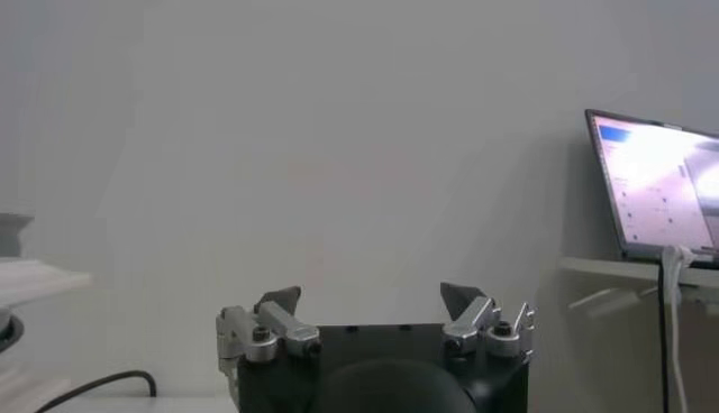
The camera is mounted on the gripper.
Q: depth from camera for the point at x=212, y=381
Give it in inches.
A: 19 inches.
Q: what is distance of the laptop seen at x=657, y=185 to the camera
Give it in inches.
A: 24 inches.
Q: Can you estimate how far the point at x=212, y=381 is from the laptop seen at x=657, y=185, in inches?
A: 30 inches.
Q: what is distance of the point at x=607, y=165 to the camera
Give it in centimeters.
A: 61 centimeters.
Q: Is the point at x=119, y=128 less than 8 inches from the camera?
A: No.
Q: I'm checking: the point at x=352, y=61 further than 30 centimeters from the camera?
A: Yes.
